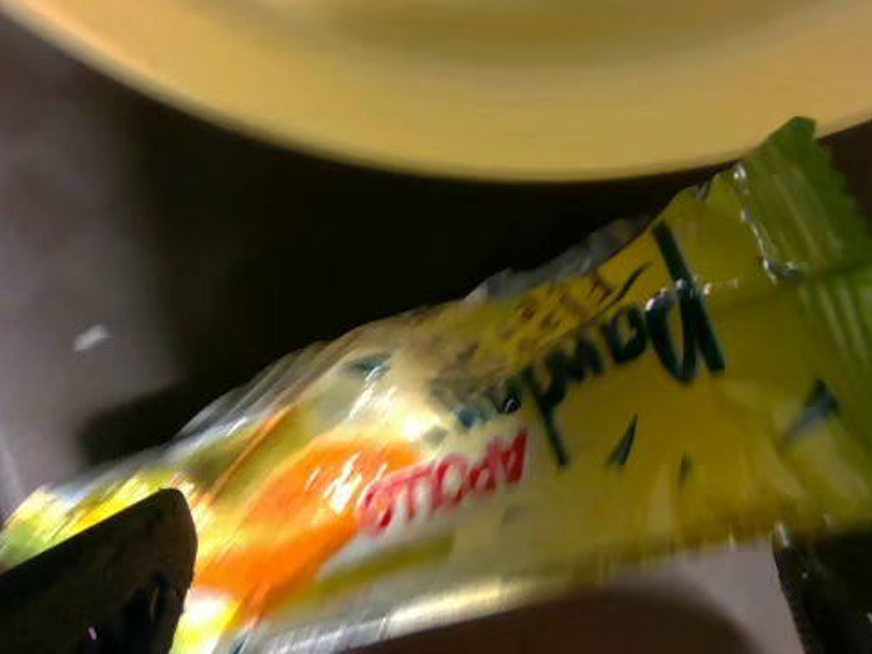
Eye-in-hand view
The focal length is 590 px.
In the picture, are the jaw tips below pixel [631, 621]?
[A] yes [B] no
[B] no
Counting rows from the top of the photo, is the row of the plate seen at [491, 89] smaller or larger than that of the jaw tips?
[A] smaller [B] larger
[A] smaller
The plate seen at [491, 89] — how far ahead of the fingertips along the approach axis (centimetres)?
0.9 centimetres
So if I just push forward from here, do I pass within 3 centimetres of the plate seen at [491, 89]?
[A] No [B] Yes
[A] No
